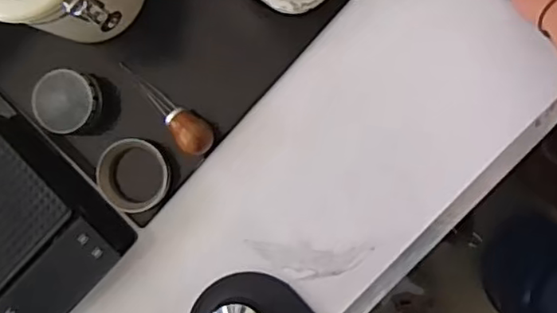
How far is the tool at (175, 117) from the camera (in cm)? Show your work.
Opposite edges: (121, 66), (214, 133)
Actual span across the view ≈ 11.2 cm
Span in pixels = √((214 - 121)² + (133 - 66)²) = 115 px
Focal length ≈ 630 px
Distance = focal length · actual span / span in pixels = 630 · 11.2 / 115 = 61.4 cm
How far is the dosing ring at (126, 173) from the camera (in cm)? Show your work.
Opposite edges: (135, 138), (135, 217)
Actual span across the view ≈ 7.8 cm
Span in pixels = 217 - 138 = 79 px
Distance = focal length · actual span / span in pixels = 630 · 7.8 / 79 = 62.2 cm
